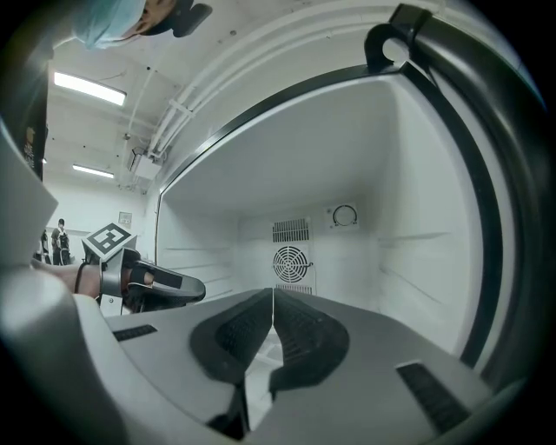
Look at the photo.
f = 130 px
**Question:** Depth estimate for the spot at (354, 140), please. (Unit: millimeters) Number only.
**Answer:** 105

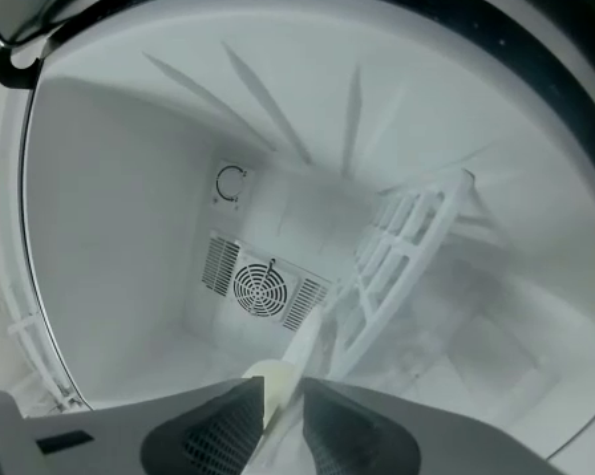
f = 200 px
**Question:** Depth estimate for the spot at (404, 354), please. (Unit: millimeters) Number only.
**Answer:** 242

